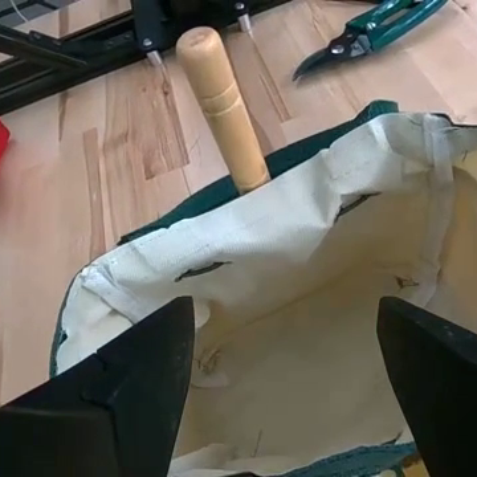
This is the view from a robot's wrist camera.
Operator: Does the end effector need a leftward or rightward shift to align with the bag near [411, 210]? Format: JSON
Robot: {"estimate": "right"}
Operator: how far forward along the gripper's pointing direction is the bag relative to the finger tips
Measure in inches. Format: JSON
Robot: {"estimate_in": 4.0}
